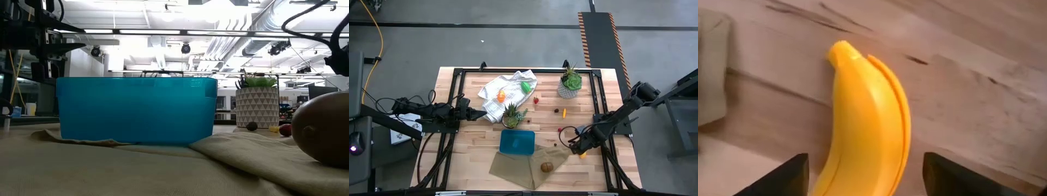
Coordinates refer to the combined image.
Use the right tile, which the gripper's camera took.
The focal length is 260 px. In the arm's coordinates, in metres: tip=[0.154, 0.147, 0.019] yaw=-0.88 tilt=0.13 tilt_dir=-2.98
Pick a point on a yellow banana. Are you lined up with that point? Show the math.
Yellow banana: pixel (865, 135)
Spot straight below the gripper: (870, 159)
Gap right in the image ≈ -0.002 m
Gap up in the image ≈ 0.011 m
Image right, in the arm's axes = (cos(yaw), sin(yaw)) = (cos(-0.88), sin(-0.88)) = (0.637, -0.771)
Image up, in the arm's axes = (-sin(yaw), cos(yaw)) = (0.771, 0.637)
Move = gap right × image right + gap up × image up = -0.002 × (0.637, -0.771) + 0.011 × (0.771, 0.637) = (0.007, 0.009) m
New position = tip + move = (0.154, 0.147) + (0.007, 0.009) = (0.161, 0.156) m
Distance to move = √(0.007² + 0.009²) = 0.011 m
Lined up (within 0.02 m)? 0.011 < 0.02, so yes
